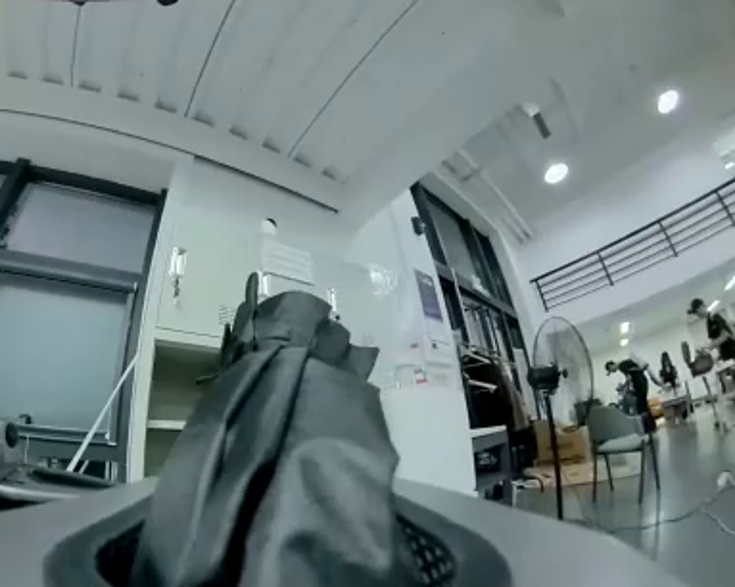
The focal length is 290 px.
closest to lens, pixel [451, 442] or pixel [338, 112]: Pixel [451, 442].
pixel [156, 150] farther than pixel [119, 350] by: 28 centimetres.
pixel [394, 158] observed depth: 193 centimetres.
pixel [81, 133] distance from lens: 100 centimetres.
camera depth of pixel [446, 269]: 384 centimetres.
